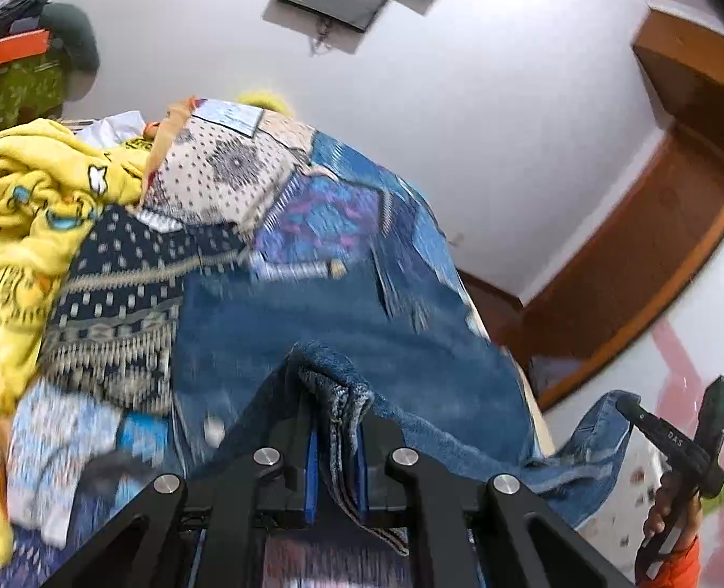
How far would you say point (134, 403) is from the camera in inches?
9.04

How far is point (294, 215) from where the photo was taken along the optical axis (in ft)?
1.757

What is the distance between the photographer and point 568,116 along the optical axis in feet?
4.405

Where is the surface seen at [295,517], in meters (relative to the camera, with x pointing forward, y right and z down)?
(0.059, -0.014, 0.050)

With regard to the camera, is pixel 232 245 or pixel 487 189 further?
pixel 487 189

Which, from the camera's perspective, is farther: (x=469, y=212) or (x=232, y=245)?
(x=469, y=212)

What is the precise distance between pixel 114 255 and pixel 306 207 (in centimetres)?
34.4

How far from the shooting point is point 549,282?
2.101 metres

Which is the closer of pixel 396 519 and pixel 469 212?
pixel 396 519

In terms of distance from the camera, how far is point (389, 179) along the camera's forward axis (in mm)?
749

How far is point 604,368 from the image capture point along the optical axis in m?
1.075

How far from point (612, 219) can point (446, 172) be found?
1.284 metres

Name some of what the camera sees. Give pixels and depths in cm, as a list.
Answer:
- navy patterned knit [123, 298]: 27.1 cm

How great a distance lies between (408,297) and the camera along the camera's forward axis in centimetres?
39.2

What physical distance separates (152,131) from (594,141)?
7.052 ft

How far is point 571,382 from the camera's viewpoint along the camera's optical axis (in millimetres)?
1166

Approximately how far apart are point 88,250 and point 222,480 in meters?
0.348

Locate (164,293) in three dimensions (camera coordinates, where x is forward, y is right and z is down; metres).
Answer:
(0.311, -0.214, -0.003)
